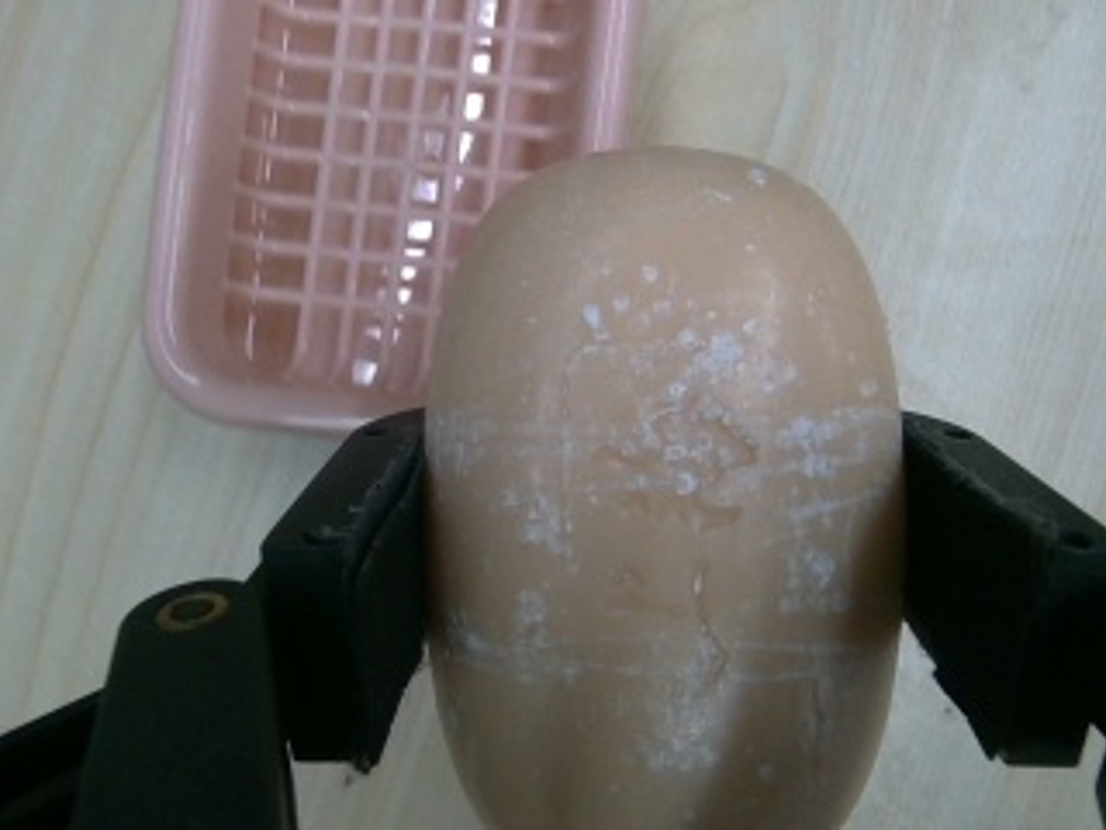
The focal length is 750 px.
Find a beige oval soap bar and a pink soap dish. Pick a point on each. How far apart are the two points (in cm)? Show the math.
Beige oval soap bar: pixel (665, 420), depth ~ 7.4 cm
Pink soap dish: pixel (364, 112), depth ~ 16.0 cm
Offset in the image plane ~ 8.6 cm
Depth offset = 16.0 - 7.4 = 8.6 cm
Total distance = sqrt(offset in the image plane**2 + depth offset**2) = sqrt(8.6**2 + 8.6**2) = 12.2 cm
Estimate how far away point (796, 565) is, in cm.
7.6
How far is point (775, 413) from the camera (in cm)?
7.5
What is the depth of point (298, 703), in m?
0.070
